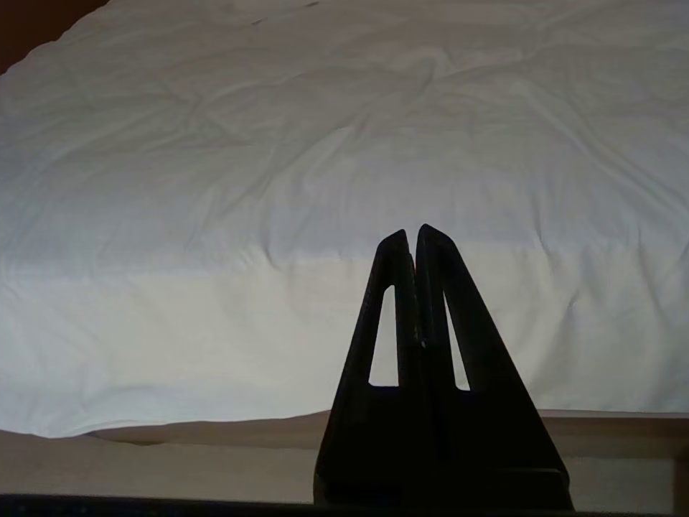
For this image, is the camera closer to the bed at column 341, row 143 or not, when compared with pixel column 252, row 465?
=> Yes.
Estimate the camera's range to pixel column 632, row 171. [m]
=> About 0.370 meters from the camera.
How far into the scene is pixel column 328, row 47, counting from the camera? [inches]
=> Somewhere near 26.8 inches.
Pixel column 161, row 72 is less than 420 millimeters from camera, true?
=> No.
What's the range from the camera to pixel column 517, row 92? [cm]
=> Pixel column 517, row 92 sits about 47.6 centimeters away.
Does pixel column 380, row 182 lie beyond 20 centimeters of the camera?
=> Yes.
